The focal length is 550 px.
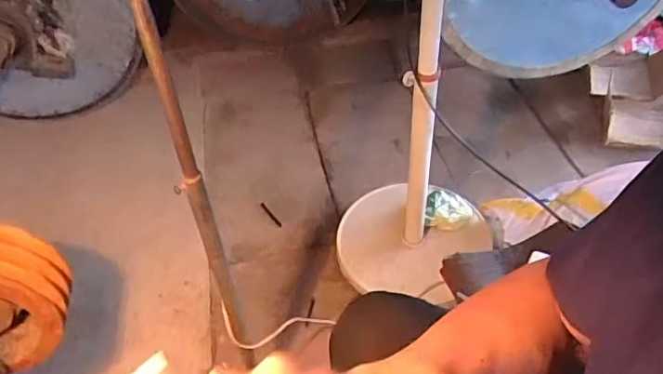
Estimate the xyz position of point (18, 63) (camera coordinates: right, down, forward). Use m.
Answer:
(-0.680, -0.267, 1.189)

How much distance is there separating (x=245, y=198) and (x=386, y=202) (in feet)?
1.266

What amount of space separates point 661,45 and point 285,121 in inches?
44.95

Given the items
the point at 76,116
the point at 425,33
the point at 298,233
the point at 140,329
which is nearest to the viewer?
the point at 425,33

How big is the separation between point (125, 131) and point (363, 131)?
659 millimetres

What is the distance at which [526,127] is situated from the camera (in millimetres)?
1383

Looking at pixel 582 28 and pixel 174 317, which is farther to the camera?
pixel 582 28

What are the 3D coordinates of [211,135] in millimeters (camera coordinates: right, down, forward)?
(-335, -144, 1528)

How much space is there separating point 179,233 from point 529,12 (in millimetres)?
974

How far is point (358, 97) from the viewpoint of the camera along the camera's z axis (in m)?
1.523

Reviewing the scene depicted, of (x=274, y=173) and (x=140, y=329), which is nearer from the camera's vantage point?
(x=140, y=329)

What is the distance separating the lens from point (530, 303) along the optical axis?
0.422 meters

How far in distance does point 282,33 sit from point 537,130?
0.731 metres

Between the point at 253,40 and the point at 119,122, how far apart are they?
1.487 ft

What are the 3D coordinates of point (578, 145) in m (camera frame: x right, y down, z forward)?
(0.611, -0.102, 1.354)

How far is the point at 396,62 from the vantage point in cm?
165.1

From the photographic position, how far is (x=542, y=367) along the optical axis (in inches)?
16.46

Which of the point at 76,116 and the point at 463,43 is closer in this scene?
the point at 463,43

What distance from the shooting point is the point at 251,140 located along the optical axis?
1.495 metres

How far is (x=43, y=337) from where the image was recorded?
70.9 cm

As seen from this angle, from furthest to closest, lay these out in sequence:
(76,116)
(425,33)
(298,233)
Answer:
(76,116), (298,233), (425,33)

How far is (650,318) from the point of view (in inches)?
11.59

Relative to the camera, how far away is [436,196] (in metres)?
1.189
